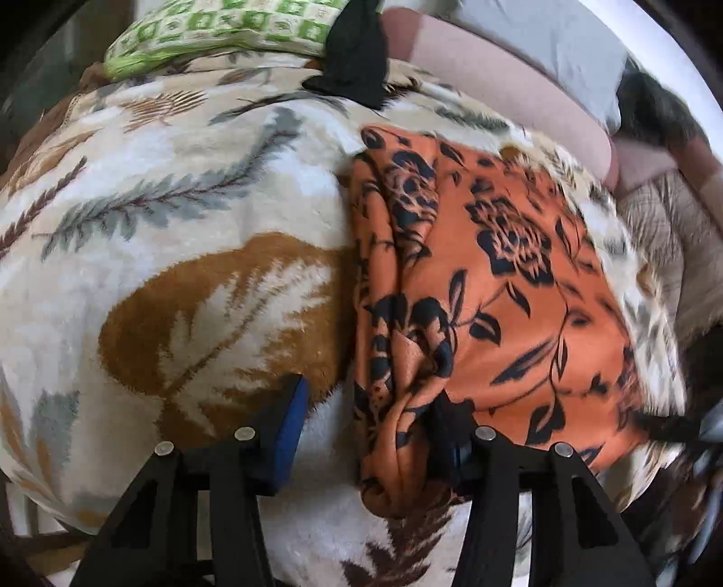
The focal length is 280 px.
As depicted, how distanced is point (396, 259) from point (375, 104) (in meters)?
0.312

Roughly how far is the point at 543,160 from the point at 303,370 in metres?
0.621

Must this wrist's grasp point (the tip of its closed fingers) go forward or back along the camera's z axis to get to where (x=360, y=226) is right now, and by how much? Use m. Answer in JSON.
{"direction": "forward", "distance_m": 0.022}

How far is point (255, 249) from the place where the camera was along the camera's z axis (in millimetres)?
145

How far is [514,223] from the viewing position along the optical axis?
0.502 feet

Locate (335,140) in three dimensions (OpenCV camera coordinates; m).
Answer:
(-0.021, -0.144, 0.203)

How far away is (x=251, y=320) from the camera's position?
0.127m

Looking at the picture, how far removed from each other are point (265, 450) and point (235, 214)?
14.1cm

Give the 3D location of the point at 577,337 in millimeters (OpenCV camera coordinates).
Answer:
(127, 16, 125)

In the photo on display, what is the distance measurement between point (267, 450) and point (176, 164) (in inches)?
8.62

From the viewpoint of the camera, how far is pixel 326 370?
128mm

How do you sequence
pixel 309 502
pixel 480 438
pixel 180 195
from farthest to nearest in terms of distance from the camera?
pixel 180 195 → pixel 309 502 → pixel 480 438

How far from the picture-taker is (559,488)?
48 mm

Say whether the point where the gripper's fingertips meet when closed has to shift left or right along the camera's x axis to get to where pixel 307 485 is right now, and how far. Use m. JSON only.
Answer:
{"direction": "left", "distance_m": 0.023}

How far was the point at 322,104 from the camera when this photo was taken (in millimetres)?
219

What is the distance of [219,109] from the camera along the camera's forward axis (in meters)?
0.217

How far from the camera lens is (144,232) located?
13.0 cm

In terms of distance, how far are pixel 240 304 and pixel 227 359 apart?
0.028 m

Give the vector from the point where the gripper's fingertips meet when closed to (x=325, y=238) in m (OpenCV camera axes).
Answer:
(-0.021, -0.078, 0.032)

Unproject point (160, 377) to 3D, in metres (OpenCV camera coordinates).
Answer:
(-0.092, 0.031, 0.101)

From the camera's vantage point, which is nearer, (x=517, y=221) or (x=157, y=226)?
(x=157, y=226)

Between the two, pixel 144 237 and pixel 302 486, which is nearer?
pixel 302 486

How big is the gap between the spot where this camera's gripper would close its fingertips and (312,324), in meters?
0.036

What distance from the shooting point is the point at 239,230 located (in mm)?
149

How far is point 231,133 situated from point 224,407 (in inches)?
8.34

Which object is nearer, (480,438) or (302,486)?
(480,438)

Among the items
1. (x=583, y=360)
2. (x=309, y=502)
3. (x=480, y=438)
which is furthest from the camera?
(x=583, y=360)
